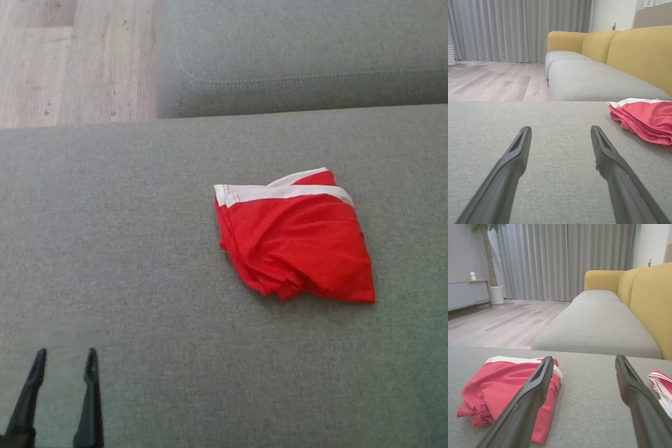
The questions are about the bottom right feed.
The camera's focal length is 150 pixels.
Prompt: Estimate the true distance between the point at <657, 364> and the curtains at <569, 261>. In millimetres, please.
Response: Straight line: 3493 mm.

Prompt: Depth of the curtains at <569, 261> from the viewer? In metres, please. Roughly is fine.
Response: 3.45 m.

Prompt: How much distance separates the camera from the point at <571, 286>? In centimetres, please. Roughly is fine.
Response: About 360 cm from the camera.

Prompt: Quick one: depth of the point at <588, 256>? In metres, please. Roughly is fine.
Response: Its depth is about 3.31 m.

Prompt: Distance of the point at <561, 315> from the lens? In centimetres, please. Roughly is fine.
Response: The camera is 100 cm from the point at <561, 315>.

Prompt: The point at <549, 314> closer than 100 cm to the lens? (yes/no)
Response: No.

